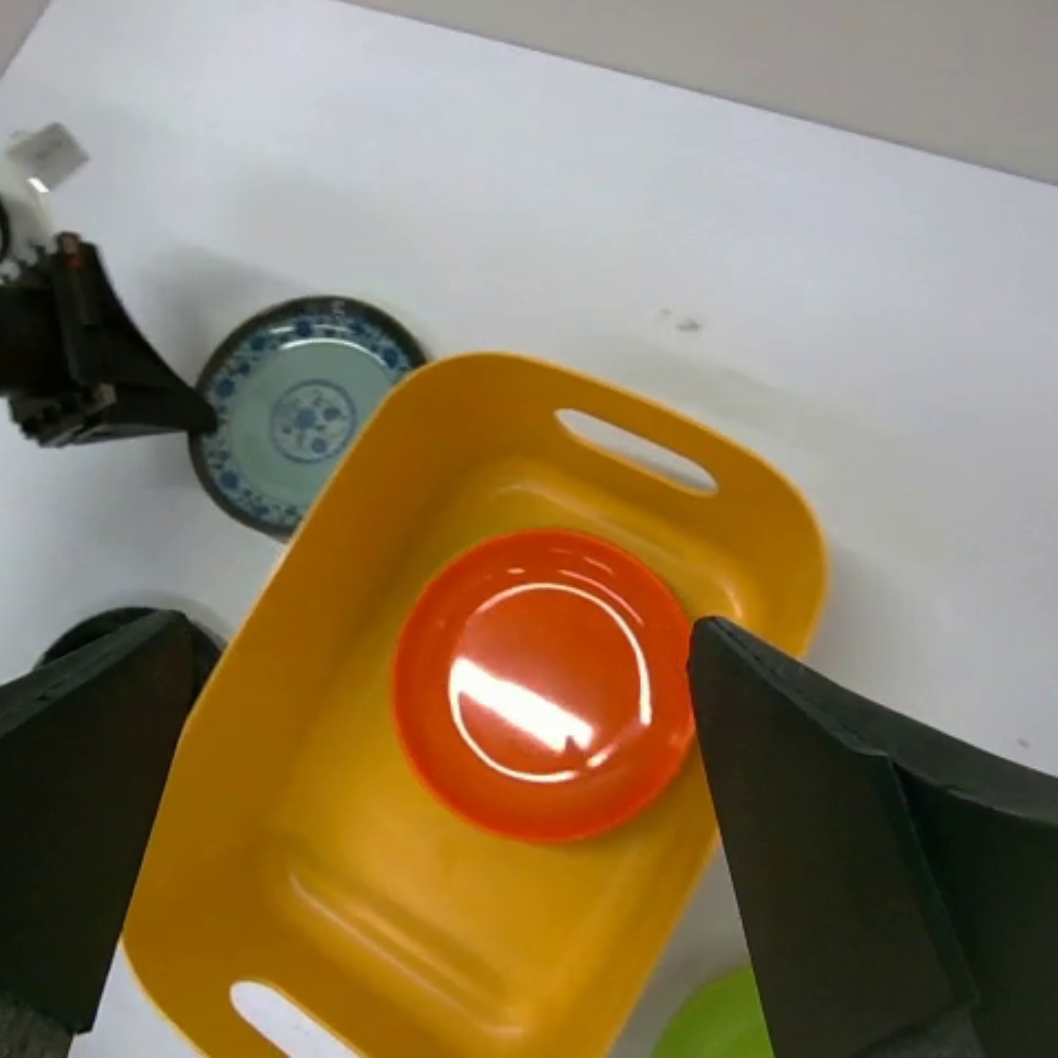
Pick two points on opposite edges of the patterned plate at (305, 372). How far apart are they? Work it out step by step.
Actual size ≈ 14.7 cm
Edge pixels: (212, 494), (361, 303)
Apparent size = √((361 - 212)² + (494 - 303)²) = 242 px
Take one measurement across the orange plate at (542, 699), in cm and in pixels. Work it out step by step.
Actual size ≈ 14.9 cm
Edge pixels: (543, 531), (543, 840)
Apparent size = 840 - 531 = 309 px
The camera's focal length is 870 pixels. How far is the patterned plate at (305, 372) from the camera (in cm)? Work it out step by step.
Depth = focal length × actual size / apparent size = 870 × 14.7 / 242 = 52.8 cm
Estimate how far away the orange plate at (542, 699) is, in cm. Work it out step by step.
Depth = focal length × actual size / apparent size = 870 × 14.9 / 309 = 42.0 cm
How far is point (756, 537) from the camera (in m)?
0.395
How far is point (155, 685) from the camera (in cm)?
13.2
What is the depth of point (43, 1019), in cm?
9.9
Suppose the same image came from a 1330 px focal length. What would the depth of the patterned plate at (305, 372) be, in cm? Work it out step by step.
Depth = focal length × actual size / apparent size = 1330 × 14.7 / 242 = 80.8 cm
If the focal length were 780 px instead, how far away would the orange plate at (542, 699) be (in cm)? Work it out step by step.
Depth = focal length × actual size / apparent size = 780 × 14.9 / 309 = 37.6 cm
